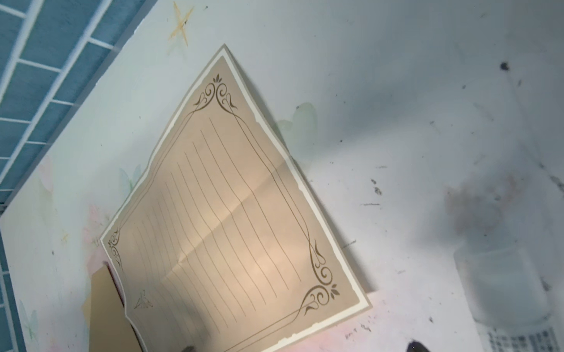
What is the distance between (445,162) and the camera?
118mm

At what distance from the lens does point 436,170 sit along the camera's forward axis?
120mm

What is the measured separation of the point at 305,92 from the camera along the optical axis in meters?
0.161

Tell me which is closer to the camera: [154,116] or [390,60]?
[390,60]

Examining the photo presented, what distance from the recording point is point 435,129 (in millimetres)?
121

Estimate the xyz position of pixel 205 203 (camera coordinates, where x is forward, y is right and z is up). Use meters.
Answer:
(0.212, -0.060, -0.022)

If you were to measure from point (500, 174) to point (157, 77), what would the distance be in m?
0.254

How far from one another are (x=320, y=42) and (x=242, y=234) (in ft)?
0.412

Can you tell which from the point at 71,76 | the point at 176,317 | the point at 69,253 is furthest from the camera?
the point at 69,253

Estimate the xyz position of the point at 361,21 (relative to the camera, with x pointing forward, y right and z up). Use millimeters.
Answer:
(142, 42, 74)

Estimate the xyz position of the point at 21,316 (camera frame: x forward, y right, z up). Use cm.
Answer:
(52.6, -51.5, -26.2)

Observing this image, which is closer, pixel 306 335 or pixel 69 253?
pixel 306 335

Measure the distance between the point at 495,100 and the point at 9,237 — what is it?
767 mm

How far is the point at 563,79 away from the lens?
97 millimetres

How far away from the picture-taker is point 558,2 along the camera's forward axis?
99 millimetres

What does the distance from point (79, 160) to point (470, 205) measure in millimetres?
404

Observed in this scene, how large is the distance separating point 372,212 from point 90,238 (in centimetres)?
35.1

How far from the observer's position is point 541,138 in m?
0.099

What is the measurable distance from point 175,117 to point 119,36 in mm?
154

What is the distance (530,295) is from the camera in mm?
82

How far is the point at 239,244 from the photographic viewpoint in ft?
0.629

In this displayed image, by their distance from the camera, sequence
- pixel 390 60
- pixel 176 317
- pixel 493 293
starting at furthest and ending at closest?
pixel 176 317 → pixel 390 60 → pixel 493 293

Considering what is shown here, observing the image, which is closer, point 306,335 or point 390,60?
point 390,60
